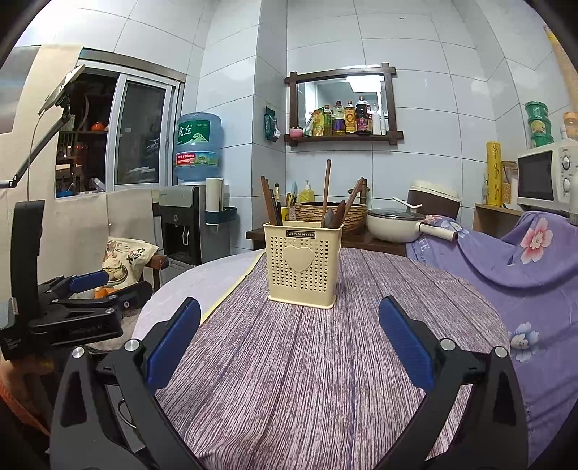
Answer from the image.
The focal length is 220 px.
Input: farther from camera: point (357, 101) than the white pot seen at (396, 222)?
Output: Yes
Input: how far behind point (108, 316), depth-wise, is point (281, 118)?
Output: 127.9 centimetres
Input: Roughly how far is point (357, 101) from point (345, 341) in the actual scene?
Output: 142.1 centimetres
Input: What's the depth of point (321, 350) in this frame?
Output: 28.5 centimetres
Input: Quick one: depth of point (287, 83)?
Output: 135.8 centimetres
Input: Which of point (345, 341) and point (471, 197) is at the front, depth-wise?
Output: Point (345, 341)
